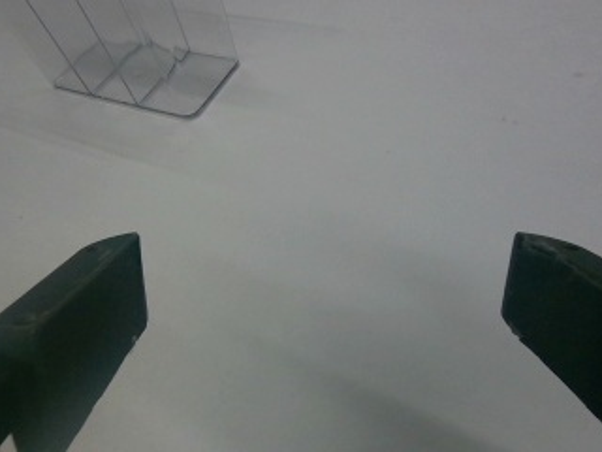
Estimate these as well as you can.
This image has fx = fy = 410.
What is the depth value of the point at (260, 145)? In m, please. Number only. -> 0.219
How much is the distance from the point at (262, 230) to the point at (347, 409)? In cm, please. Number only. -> 8.4
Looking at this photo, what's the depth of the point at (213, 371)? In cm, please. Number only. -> 15.5
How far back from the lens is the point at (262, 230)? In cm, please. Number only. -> 18.8
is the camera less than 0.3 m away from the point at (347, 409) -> yes
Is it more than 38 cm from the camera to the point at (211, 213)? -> no
